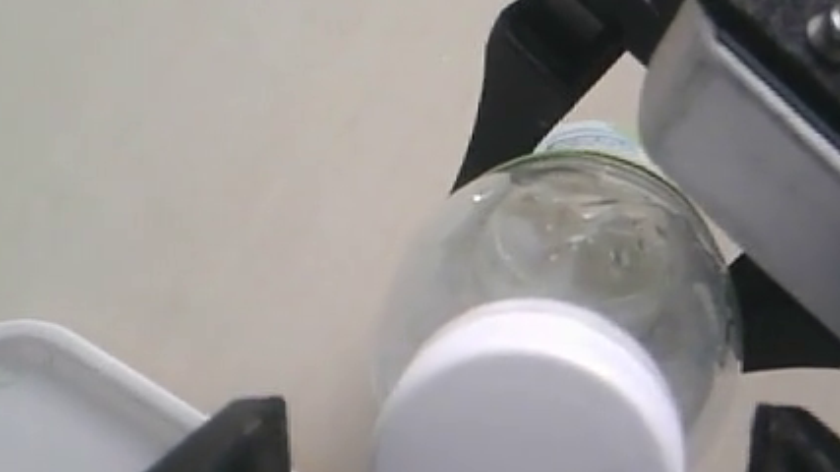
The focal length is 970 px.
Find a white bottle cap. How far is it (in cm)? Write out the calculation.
Position in the image: (528, 455)
Opposite edges: (372, 469), (683, 469)
Span in pixels = 683 − 372 = 311 px
True span ≈ 3.9 cm
Distance = focal length × true span ÷ span in pixels = 970 × 3.9 ÷ 311 = 12.2 cm
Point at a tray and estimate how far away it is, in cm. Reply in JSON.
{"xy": [34, 425], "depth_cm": 34.9}
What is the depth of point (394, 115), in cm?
36.5
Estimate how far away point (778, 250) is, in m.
0.136
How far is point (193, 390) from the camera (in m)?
0.354
